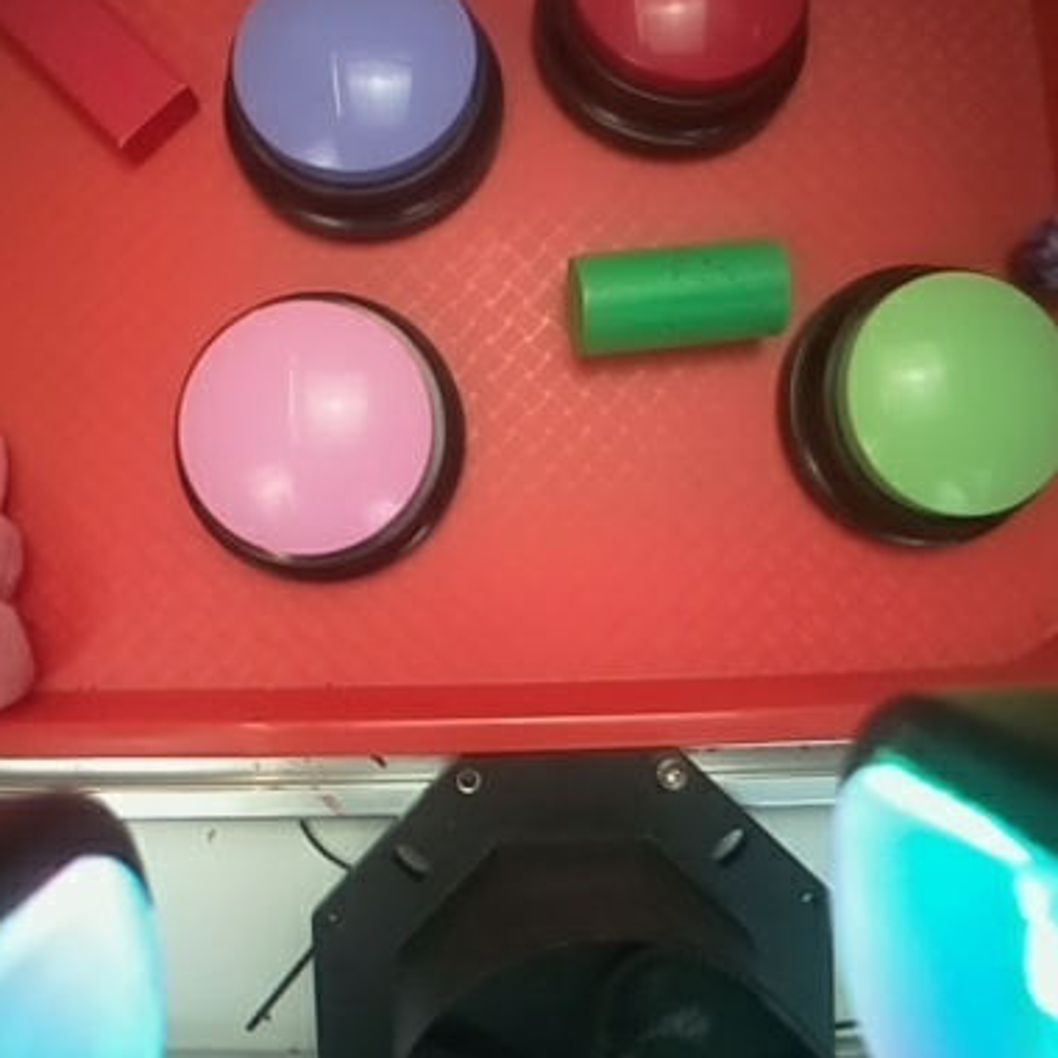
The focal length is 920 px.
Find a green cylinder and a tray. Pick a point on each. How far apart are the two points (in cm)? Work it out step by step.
Green cylinder: at (683, 296), depth: about 26.1 cm
Tray: at (73, 588), depth: about 28.1 cm
Offset across the image: about 20.3 cm
Depth offset = 28.1 - 26.1 = 2.0 cm
Distance = sqrt(offset across the image^2 + depth offset^2) = sqrt(20.3^2 + 2.0^2) = 20.4 cm
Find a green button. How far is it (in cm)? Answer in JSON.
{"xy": [950, 393], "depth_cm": 25.3}
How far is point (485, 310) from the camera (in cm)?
28.8
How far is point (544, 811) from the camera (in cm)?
26.6
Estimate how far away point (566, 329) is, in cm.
28.8
